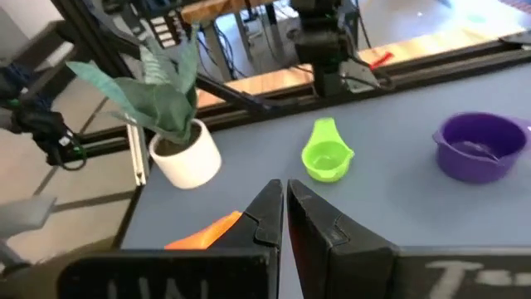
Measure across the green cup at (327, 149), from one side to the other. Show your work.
Physical span ≈ 6.7 cm
Edges: (304, 164), (343, 140)
Apparent span = √((343 - 304)² + (164 - 140)²) = 46 px
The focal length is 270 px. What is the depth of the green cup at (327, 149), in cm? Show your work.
Distance from the camera = focal length × physical span / apparent span = 270 × 6.7 / 46 = 39.3 cm
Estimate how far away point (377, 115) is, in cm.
46.3
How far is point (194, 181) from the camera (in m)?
0.442
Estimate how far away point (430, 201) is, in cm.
33.0
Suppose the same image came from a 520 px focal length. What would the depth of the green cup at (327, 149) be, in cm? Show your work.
Distance from the camera = focal length × physical span / apparent span = 520 × 6.7 / 46 = 75.7 cm
